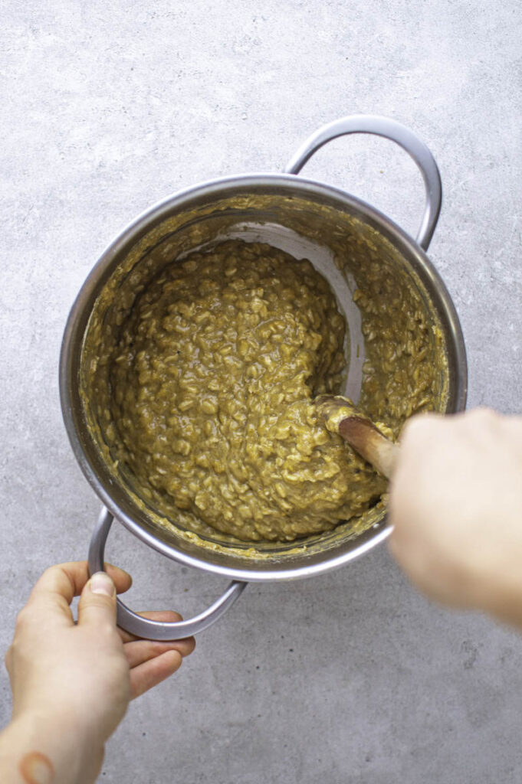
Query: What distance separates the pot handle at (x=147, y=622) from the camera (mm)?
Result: 479
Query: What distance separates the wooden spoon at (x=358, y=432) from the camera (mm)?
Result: 474
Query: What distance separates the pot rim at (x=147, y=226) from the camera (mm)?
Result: 458
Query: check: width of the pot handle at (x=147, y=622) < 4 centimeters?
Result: no
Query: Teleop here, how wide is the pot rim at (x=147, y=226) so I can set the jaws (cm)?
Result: 20.0
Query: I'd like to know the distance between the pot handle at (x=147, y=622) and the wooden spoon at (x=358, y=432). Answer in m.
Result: 0.147
